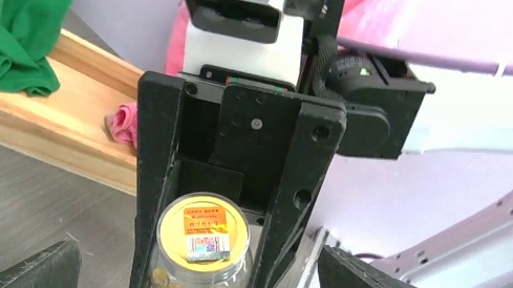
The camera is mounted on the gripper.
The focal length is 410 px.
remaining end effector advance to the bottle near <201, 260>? 7 millimeters.
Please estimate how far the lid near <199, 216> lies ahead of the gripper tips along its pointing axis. 28 millimeters.
